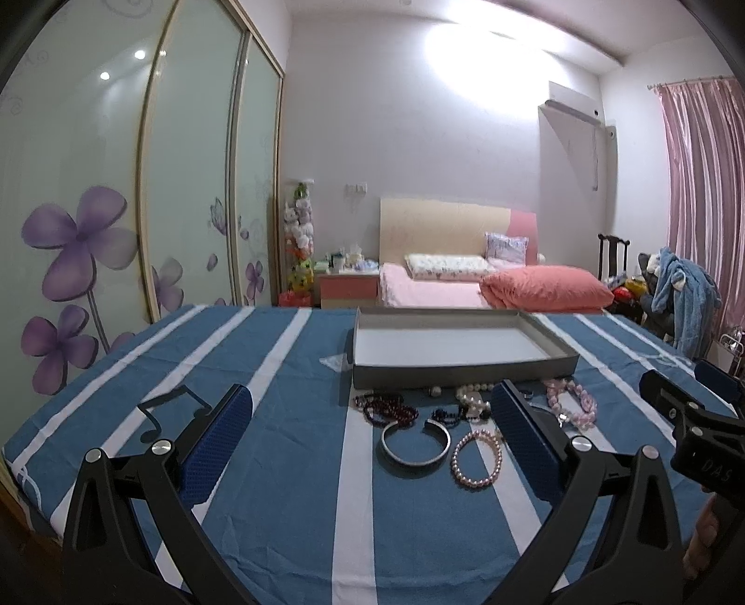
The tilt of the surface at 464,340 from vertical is 88 deg.
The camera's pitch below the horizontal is 18 deg.
